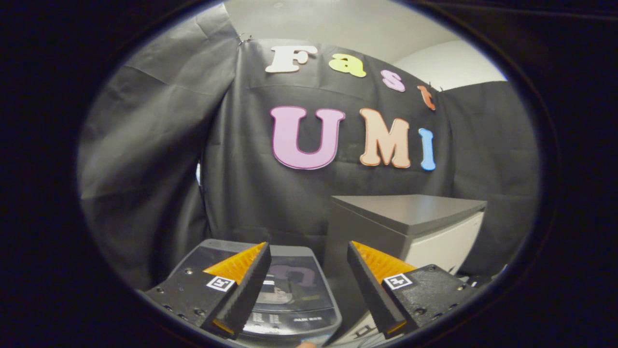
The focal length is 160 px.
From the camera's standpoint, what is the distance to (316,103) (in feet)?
2.020

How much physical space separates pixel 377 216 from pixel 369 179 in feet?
1.625

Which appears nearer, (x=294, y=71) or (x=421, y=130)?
(x=294, y=71)

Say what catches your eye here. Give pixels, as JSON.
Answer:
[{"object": "washing machine", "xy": [289, 290]}]

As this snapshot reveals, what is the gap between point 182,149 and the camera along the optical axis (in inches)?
14.80

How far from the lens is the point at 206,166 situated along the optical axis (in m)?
0.505

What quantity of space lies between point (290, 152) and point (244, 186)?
246mm

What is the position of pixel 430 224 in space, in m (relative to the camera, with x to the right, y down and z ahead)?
(0.154, 0.066, 0.156)

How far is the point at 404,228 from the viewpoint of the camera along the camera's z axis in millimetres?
161

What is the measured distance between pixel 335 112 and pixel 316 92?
0.148m

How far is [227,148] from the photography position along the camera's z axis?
54.7 cm

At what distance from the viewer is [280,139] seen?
609 millimetres

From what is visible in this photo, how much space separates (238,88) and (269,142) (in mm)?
348

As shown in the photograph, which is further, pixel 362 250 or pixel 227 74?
pixel 227 74

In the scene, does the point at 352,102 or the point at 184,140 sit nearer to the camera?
the point at 184,140

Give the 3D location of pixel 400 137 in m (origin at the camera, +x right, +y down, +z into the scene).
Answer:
(0.458, -0.256, 0.712)

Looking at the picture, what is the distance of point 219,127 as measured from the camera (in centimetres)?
51.2

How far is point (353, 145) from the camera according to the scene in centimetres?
65.6
